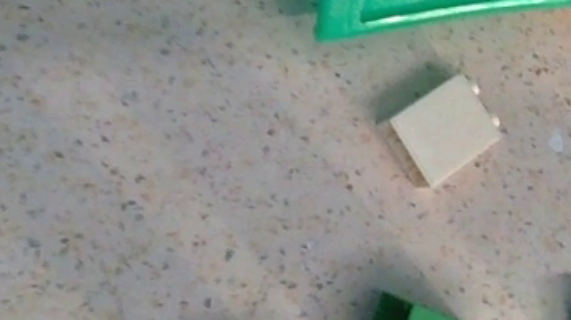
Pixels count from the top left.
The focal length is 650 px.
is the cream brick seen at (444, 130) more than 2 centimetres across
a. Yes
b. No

a. Yes

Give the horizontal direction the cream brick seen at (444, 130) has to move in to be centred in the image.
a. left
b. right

a. left

